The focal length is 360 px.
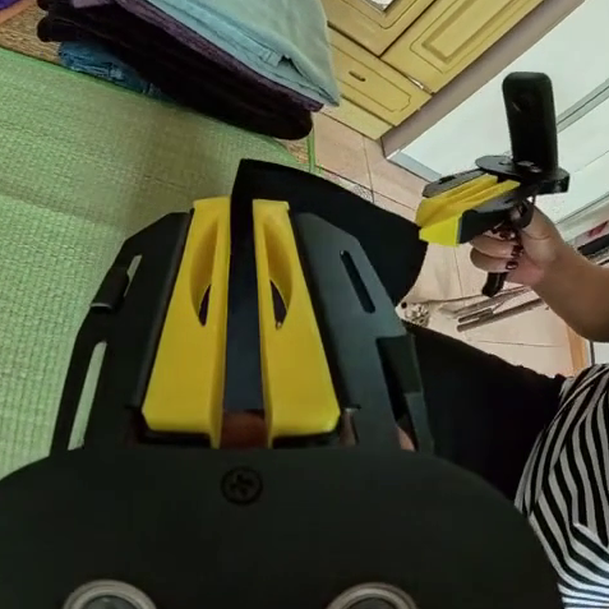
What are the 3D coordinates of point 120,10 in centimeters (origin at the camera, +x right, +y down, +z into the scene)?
(-21.8, -34.9, 29.5)

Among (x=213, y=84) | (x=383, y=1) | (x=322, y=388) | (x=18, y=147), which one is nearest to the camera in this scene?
(x=322, y=388)

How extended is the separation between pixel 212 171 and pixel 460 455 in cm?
50.0

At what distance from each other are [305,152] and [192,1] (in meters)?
0.299

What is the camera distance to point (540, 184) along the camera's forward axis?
25.6 cm

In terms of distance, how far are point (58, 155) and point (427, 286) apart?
5.697 ft

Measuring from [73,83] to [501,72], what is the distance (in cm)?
167.3

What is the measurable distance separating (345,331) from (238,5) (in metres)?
0.468

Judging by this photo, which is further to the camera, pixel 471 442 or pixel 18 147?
pixel 471 442

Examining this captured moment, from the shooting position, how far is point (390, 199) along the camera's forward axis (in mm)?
1736

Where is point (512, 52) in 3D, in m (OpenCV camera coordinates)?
(0.973, -1.010, 1.183)

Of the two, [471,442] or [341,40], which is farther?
[341,40]

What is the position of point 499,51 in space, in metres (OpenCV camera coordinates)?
(0.939, -1.048, 1.229)

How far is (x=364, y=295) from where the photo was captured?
94mm

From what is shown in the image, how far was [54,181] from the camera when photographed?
318 mm

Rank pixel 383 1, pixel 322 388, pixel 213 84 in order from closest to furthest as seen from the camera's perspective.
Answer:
1. pixel 322 388
2. pixel 213 84
3. pixel 383 1

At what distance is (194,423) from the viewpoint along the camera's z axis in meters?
0.067

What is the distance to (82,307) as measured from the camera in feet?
1.026

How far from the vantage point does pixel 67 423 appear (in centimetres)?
6.1

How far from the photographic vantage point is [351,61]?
4.213 feet

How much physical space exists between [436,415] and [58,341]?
1.424ft

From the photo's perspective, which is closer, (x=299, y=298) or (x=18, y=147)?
(x=299, y=298)

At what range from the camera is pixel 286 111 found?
0.479 metres
